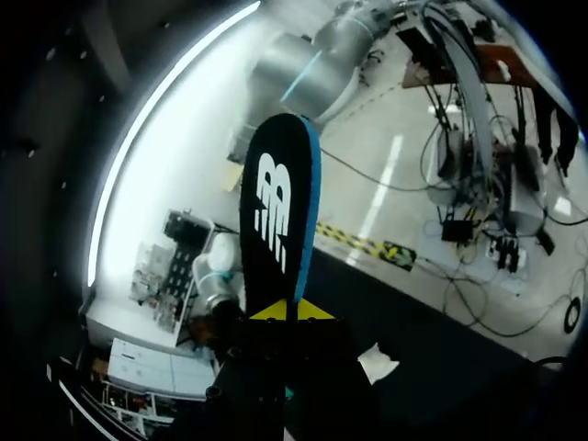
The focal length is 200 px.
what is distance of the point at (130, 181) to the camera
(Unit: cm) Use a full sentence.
In camera coordinates, the point at (130, 181) has a depth of 214.4 centimeters.
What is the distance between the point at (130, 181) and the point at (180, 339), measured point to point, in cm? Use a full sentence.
The distance separating the point at (130, 181) and the point at (180, 339) is roughly 286.0 centimeters.
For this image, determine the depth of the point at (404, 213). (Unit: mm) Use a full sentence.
The distance from the camera to the point at (404, 213) is 1282 millimeters.
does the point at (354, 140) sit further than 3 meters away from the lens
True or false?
False
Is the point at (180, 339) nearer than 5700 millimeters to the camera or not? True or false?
True
